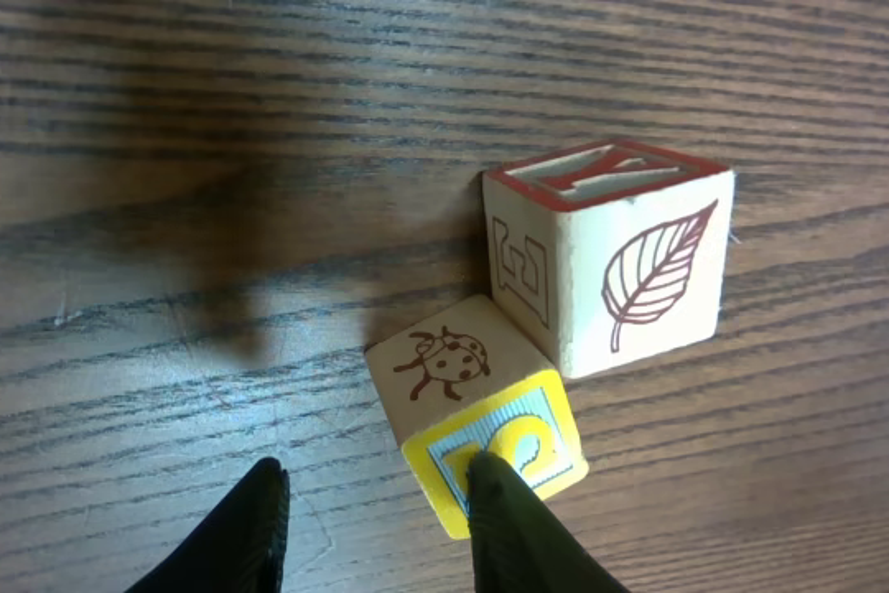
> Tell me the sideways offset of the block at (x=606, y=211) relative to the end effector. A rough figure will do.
right 4 cm
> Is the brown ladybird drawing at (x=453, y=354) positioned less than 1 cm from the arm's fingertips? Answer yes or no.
no
